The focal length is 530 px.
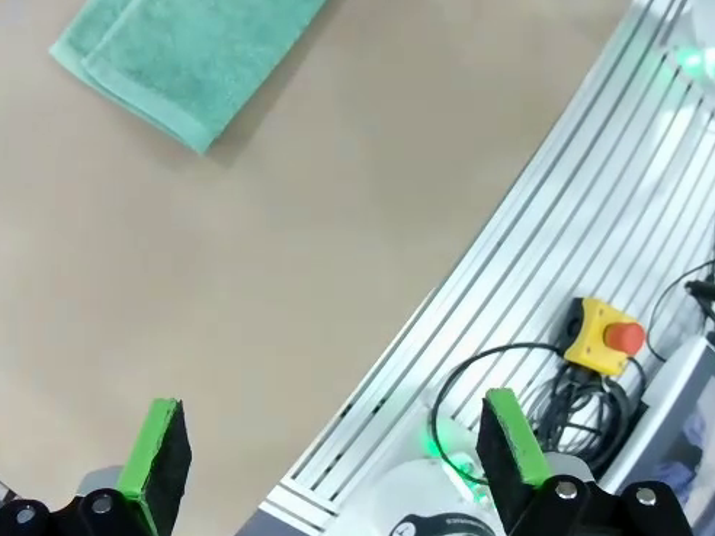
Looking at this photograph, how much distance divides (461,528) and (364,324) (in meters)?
0.245

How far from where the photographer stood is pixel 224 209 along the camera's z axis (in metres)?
0.435

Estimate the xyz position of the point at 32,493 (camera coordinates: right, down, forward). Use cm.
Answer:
(-33.6, 23.7, 44.1)

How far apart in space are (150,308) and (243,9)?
274 millimetres

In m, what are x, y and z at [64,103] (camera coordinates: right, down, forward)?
(-0.258, -0.146, 0.402)

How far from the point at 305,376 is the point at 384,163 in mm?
200

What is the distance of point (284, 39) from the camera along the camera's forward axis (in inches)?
16.53

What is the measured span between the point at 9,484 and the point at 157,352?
24.2cm

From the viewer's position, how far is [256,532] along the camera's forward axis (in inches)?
53.79

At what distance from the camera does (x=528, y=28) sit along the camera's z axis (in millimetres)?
449

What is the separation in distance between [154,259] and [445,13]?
34.0 centimetres

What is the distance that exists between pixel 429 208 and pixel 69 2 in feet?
1.258

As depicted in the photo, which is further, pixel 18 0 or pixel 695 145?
pixel 695 145

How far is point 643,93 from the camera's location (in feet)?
2.042

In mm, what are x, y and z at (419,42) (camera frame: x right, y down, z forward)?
(56, -200, 438)

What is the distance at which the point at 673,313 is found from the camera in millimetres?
673

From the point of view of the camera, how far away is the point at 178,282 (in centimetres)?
43.8

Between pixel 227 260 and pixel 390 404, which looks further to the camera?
pixel 390 404

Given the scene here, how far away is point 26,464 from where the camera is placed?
43.7 centimetres

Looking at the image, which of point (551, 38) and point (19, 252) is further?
point (551, 38)

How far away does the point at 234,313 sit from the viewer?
1.470ft
